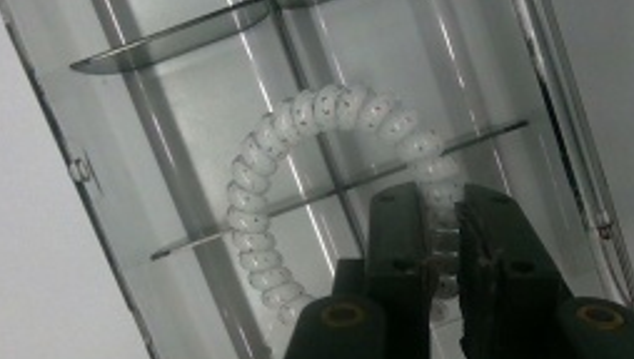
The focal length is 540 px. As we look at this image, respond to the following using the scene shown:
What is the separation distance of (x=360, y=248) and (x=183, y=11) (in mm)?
96

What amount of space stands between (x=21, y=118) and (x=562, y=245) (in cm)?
18.7

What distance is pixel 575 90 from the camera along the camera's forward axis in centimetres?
13.3

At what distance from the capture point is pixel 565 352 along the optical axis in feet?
0.212

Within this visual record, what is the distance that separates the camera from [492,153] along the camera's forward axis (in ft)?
0.579

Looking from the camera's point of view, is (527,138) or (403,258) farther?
(527,138)

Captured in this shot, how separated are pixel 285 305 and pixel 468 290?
0.041m

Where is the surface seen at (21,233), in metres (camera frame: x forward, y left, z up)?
(0.195, 0.099, -0.019)

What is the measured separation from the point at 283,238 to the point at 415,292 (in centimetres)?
11.2

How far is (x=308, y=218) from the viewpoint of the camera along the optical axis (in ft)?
0.602

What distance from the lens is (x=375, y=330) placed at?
0.068 meters

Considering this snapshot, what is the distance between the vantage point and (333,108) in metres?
0.097

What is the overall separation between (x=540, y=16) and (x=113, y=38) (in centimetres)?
13.1

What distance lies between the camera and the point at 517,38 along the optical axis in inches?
6.79

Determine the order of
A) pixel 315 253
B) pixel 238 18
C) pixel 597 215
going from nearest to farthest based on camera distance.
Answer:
1. pixel 597 215
2. pixel 238 18
3. pixel 315 253

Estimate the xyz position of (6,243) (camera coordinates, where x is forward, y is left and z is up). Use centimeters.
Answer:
(19.6, 10.4, -2.2)

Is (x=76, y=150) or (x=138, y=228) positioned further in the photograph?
(x=138, y=228)

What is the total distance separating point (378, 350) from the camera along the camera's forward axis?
0.064 m

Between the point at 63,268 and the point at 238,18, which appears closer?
the point at 238,18

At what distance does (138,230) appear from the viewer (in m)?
0.191

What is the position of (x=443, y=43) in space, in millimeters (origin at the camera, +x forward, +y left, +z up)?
(175, -41, 44)

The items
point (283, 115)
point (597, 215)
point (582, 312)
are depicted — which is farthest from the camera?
point (597, 215)

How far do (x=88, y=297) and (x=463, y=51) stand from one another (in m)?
0.152
